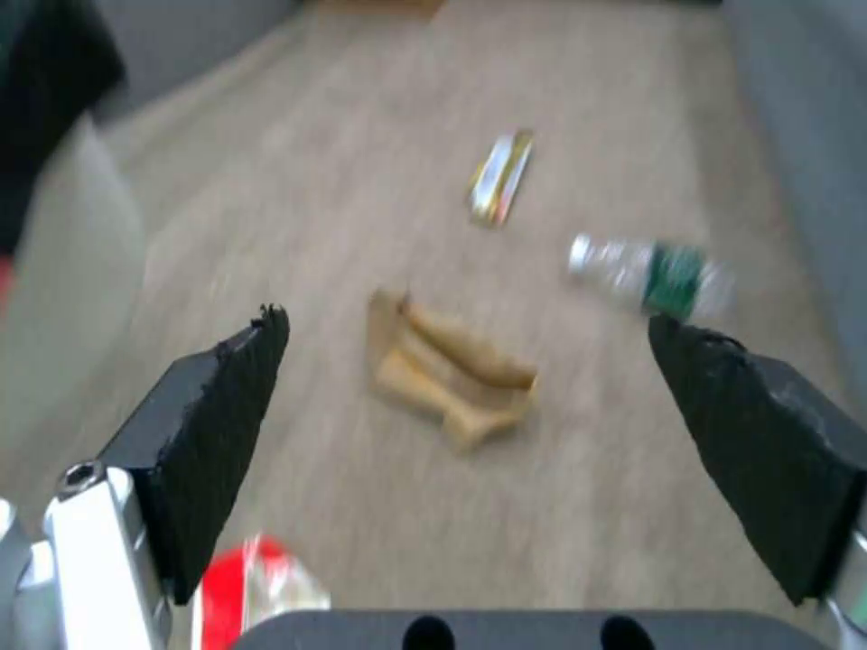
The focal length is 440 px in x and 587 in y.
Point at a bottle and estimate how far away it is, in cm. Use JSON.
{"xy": [669, 278], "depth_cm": 50.4}
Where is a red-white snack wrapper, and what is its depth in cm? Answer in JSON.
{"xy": [254, 583], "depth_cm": 33.2}
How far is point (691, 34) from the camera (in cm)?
114.9
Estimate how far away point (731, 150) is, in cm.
77.9
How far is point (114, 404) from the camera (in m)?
0.470
